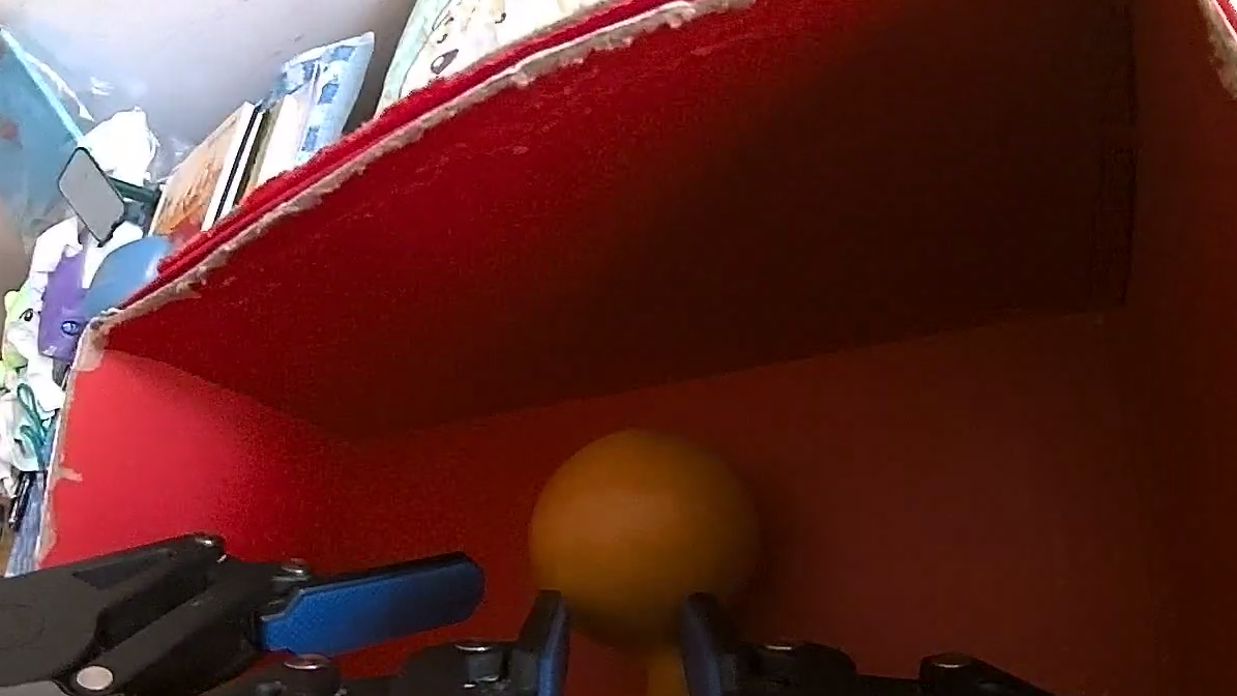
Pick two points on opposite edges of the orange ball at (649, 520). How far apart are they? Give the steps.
Real size ≈ 4.1 cm
Edges: (613, 629), (678, 437)
Size in pixels = √((678 − 613)² + (629 − 437)²) = 203 px
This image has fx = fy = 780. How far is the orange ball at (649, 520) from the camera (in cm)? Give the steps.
Depth = focal length × real size / size in pixels = 780 × 4.1 / 203 = 15.8 cm
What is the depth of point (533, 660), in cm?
10.4
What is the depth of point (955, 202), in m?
0.144
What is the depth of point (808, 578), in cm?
19.7
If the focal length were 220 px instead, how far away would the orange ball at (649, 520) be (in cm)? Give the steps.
Depth = focal length × real size / size in pixels = 220 × 4.1 / 203 = 4.4 cm
